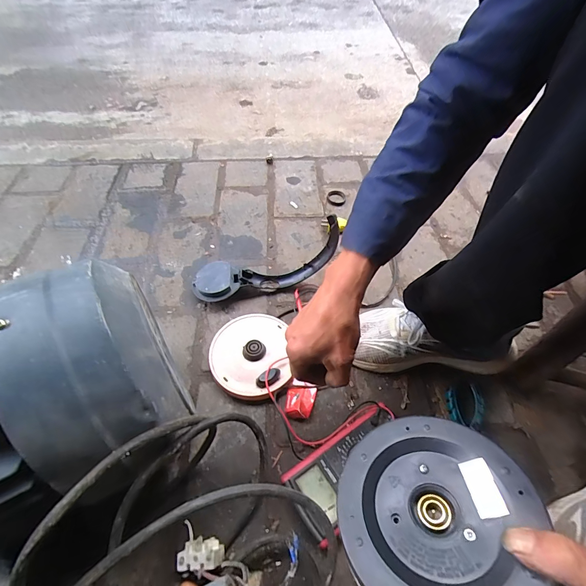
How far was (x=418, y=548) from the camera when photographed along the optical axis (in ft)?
0.81

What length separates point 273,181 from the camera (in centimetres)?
85.3

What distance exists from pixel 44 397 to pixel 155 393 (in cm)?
8.5

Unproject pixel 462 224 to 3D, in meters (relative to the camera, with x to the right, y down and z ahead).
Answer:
(0.400, -0.161, 0.777)

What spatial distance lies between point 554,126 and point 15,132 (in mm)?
2026

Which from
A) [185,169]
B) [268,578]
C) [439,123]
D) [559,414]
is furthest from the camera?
[185,169]

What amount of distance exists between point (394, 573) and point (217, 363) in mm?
361

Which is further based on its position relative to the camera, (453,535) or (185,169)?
(185,169)

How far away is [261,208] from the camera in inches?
30.78

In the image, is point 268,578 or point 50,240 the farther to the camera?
point 50,240

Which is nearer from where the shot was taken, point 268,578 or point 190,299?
point 268,578

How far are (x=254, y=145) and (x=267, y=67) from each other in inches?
43.70

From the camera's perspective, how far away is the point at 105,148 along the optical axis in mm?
985

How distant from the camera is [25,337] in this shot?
277 millimetres

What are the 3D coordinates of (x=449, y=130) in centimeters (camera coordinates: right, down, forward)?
(14.7, -15.2, 30.8)

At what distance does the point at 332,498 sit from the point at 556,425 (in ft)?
1.22

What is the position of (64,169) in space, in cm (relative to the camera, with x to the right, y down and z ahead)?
(-63.1, -34.0, 90.7)

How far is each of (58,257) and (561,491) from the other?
0.95 meters

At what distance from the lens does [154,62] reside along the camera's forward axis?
2.06 m

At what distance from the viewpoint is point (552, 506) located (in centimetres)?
42.8

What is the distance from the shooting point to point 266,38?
200.9cm

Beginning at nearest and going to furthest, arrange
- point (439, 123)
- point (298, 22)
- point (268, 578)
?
point (439, 123)
point (268, 578)
point (298, 22)

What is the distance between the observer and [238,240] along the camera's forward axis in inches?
28.37
